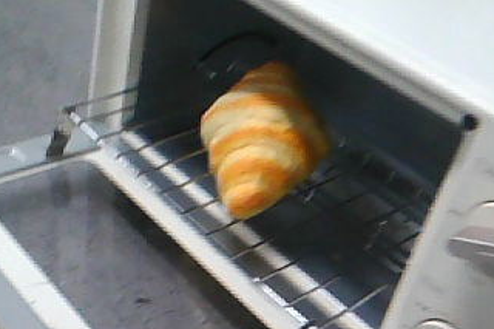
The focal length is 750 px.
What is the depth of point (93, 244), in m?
0.529
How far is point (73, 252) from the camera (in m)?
0.518
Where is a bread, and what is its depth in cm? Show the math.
Location: (264, 138)
Edges: (210, 165), (312, 111)
Span in the image = sqrt((312 - 210)^2 + (165 - 111)^2) = 115 px
Physical span: about 7.4 cm
Distance from the camera = focal length * physical span / span in the image = 750 * 7.4 / 115 = 48.3 cm
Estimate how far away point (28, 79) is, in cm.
70.8
